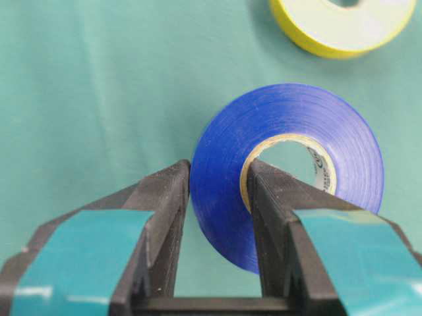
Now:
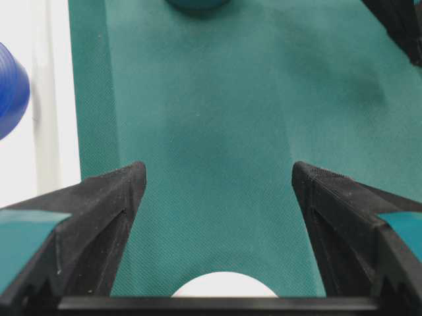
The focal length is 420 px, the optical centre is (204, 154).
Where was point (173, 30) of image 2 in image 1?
out of view
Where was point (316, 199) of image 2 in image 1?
on the gripper
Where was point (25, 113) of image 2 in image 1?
out of view
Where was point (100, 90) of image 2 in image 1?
out of view
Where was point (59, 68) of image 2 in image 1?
out of view
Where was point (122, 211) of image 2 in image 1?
on the gripper
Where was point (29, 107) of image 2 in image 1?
out of view
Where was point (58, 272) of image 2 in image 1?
on the gripper
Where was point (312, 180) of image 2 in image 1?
on the gripper
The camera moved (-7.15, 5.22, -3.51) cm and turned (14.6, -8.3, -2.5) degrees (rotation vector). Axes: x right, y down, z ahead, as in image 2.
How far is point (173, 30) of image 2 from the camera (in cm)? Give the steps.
Same point in image 1: out of view, so can't triangulate
Depth ≈ 29.0 cm
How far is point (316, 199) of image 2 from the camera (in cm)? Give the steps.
Same point in image 1: it moves with the camera, so can't triangulate
Depth ≈ 13.7 cm
